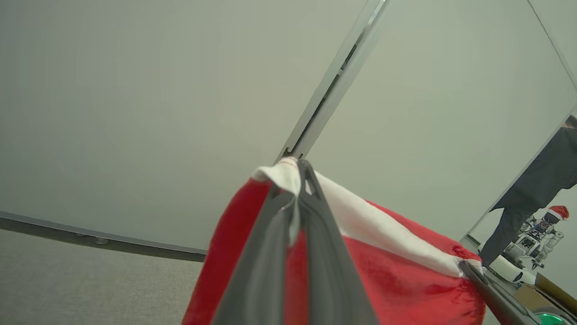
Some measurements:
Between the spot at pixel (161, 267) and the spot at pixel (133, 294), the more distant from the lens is the spot at pixel (161, 267).
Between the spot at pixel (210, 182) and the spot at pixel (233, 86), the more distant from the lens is the spot at pixel (210, 182).
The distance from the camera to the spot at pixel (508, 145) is 86.1 centimetres.
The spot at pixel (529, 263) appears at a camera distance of 254.3 centimetres.
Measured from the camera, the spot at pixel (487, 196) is 97.3 centimetres away.
